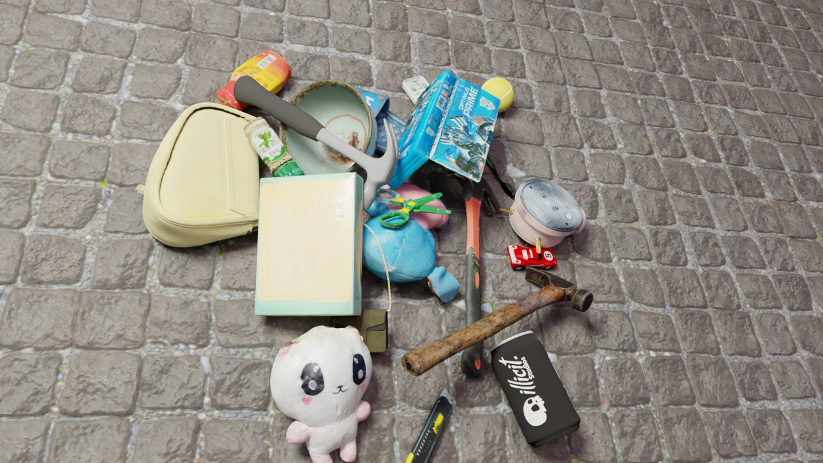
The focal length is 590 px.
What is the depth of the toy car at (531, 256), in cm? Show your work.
Edge pixels: (508, 257), (555, 256)
Real size ≈ 7.7 cm
Size in the image = √((555 − 508)² + (257 − 256)²) = 47 px
Distance = focal length × real size ÷ size in the image = 590 × 7.7 ÷ 47 = 96.7 cm
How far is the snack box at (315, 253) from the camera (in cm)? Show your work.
Edge pixels: (308, 175), (308, 316)
Real size ≈ 19.4 cm
Size in the image = 316 − 175 = 141 px
Distance = focal length × real size ÷ size in the image = 590 × 19.4 ÷ 141 = 81.2 cm
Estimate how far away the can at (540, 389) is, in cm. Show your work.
Edge pixels: (509, 337), (557, 438)
Real size ≈ 15.9 cm
Size in the image = √((557 − 509)² + (438 − 337)²) = 112 px
Distance = focal length × real size ÷ size in the image = 590 × 15.9 ÷ 112 = 83.8 cm
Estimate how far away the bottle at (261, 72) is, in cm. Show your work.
Edge pixels: (217, 98), (288, 63)
Real size ≈ 13.5 cm
Size in the image = √((288 − 217)² + (98 − 63)²) = 79 px
Distance = focal length × real size ÷ size in the image = 590 × 13.5 ÷ 79 = 100.8 cm
